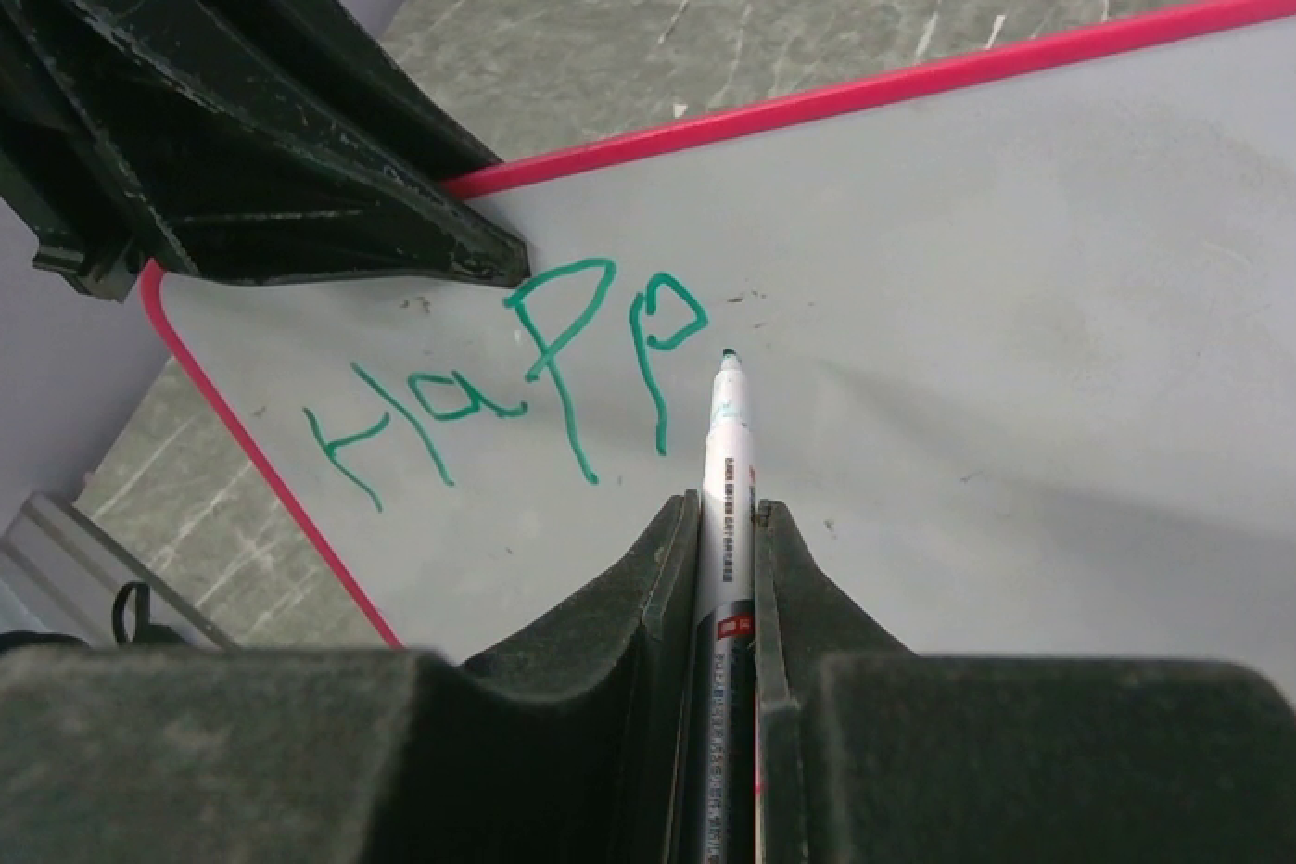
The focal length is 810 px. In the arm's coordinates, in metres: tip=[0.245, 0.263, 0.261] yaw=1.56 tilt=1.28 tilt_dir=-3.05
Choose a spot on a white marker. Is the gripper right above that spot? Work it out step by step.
White marker: at (720, 735)
Going straight down, the gripper lands at: (729, 516)
Gap right in the image ≈ 0.015 m
Gap up in the image ≈ -0.039 m
Image right, in the arm's axes = (cos(yaw), sin(yaw)) = (cos(1.56), sin(1.56)) = (0.011, 1.000)
Image up, in the arm's axes = (-sin(yaw), cos(yaw)) = (-1.000, 0.011)
Move = gap right × image right + gap up × image up = 0.015 × (0.011, 1.000) + (-0.039) × (-1.000, 0.011) = (0.039, 0.015) m
New position = tip + move = (0.245, 0.263) + (0.039, 0.015) = (0.284, 0.278) m
Length of the move = √(0.039² + 0.015²) = 0.042 m
Lined up (within 0.02 m)? 0.042 ≥ 0.02, so no
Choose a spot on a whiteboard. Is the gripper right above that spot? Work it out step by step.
Whiteboard: at (1031, 251)
Going straight down, the gripper lands at: (729, 516)
Gap right in the image ≈ 0.060 m
Gap up in the image ≈ 0.069 m
Image right, in the arm's axes = (cos(yaw), sin(yaw)) = (cos(1.56), sin(1.56)) = (0.011, 1.000)
Image up, in the arm's axes = (-sin(yaw), cos(yaw)) = (-1.000, 0.011)
Move = gap right × image right + gap up × image up = 0.060 × (0.011, 1.000) + 0.069 × (-1.000, 0.011) = (-0.068, 0.061) m
New position = tip + move = (0.245, 0.263) + (-0.068, 0.061) = (0.177, 0.324) m
Length of the move = √((-0.068)² + 0.061²) = 0.091 m
Lined up (within 0.02 m)? 0.091 ≥ 0.02, so no
